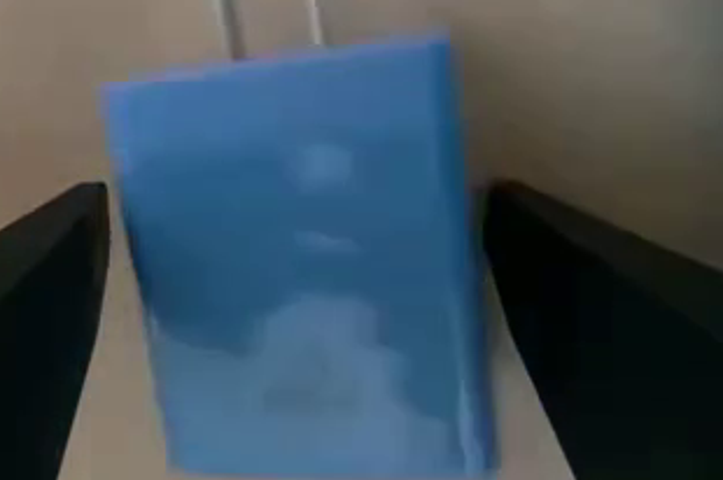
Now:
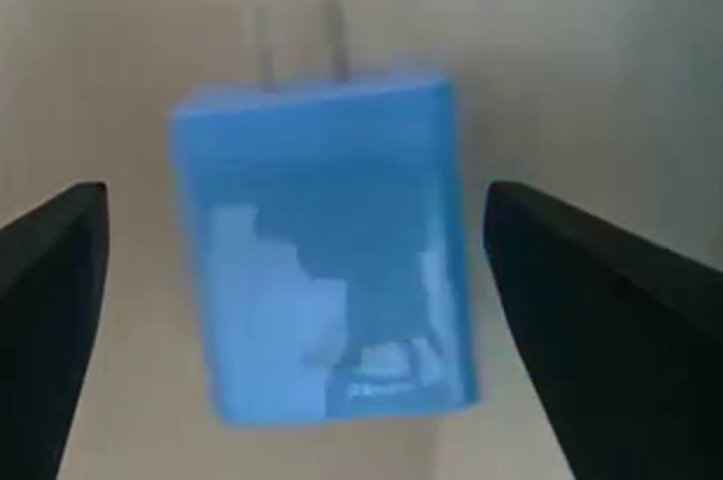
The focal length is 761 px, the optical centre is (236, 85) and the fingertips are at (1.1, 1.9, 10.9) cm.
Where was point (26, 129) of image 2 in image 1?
out of view
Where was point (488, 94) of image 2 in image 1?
[496, 70]
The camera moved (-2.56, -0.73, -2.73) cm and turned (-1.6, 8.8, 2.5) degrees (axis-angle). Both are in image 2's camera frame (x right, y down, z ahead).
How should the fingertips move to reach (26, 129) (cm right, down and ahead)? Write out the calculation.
In image 1: out of view, so can't triangulate
Estimated depth ≈ 14.5 cm
Right of the camera = (x − centre x) × depth / focal length = (26 − 236) × 14.5 / 761 = -4.0 cm
Down from the camera = (y − centre y) × depth / focal length = (129 − 85) × 14.5 / 761 = 0.8 cm
From the fingertips = (right, down, depth) − fingertips = (-4.0, 0.8, 14.5) − (1.1, 1.9, 10.9) = (-5.1, -1.1, 3.6) cm
Between the fingers? no
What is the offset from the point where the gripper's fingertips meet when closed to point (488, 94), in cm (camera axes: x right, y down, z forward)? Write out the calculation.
In image 1: (496, 70)
Lens distortion: small
Corrected for the turn = (496, 70) rotated by (1.6, -8.8, -2.5) degrees = (370, 41)
Parallax in x = 370 − 488 = -118 px
Pixels from centre = 370 − 236 = 134 px
Depth = (focal length × move right − pixels from centre × move ahead) / parallax = (761 × (-2.56) − 134 × (-2.73)) / (-118) = (-1948.16 − (-365.82)) / (-118) = -1582.34 / (-118) = 13.4 cm
Right of the camera = (x − centre x) × depth / focal length = (488 − 236) × 13.4 / 761 = 4.4 cm
Down from the camera = (y − centre y) × depth / focal length = (94 − 85) × 13.4 / 761 = 0.2 cm
From the fingertips = (right, down, depth) − fingertips = (4.4, 0.2, 13.4) − (1.1, 1.9, 10.9) = (3.3, -1.7, 2.5) cm
Between the fingers? no
